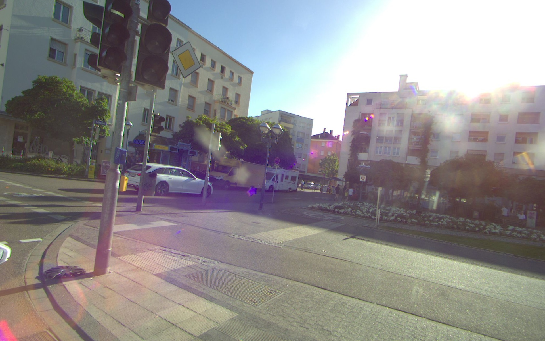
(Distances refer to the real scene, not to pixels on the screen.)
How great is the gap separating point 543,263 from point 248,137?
88.7 ft

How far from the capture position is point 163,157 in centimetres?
2254

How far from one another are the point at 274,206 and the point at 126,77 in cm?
1247

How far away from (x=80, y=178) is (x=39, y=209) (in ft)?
38.4

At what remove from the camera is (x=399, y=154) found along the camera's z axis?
47475mm

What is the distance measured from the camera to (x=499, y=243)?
36.3 ft

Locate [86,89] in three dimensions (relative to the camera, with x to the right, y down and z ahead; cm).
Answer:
(-1695, -772, 2537)

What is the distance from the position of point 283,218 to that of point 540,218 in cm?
3239

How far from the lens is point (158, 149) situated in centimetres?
2186

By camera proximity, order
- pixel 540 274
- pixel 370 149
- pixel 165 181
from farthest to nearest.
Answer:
pixel 370 149 → pixel 165 181 → pixel 540 274

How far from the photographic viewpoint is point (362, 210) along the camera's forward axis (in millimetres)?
17589

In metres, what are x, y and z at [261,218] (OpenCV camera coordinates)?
(-0.47, 1.46, 10.66)

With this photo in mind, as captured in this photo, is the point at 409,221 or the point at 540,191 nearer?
the point at 409,221

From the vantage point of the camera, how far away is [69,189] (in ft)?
38.5

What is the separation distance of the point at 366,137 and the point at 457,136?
13975mm

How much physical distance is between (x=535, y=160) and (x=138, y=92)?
5244 centimetres

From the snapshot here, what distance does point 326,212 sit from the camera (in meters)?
14.8

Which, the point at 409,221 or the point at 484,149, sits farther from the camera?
the point at 484,149

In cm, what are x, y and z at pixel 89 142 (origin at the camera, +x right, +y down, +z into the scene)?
(-1221, -225, 1858)

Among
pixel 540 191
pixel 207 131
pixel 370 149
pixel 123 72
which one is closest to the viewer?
pixel 123 72

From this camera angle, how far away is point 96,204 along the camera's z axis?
899 centimetres

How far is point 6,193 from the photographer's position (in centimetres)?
871

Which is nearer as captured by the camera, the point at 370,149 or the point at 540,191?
the point at 540,191
